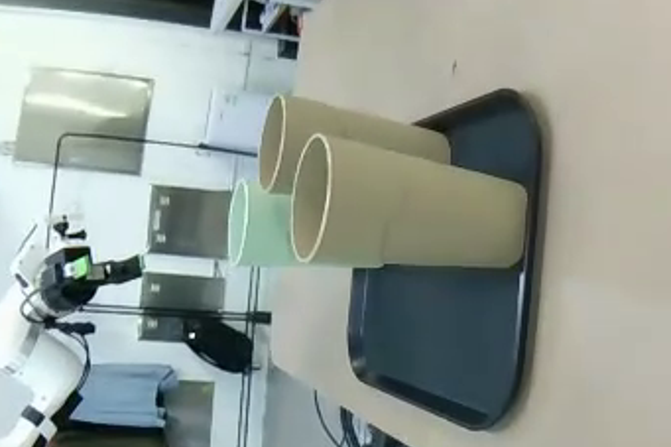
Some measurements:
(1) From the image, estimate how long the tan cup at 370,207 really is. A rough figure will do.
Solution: 16 cm
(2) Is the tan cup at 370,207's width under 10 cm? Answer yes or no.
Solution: yes
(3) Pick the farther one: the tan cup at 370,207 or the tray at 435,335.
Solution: the tray
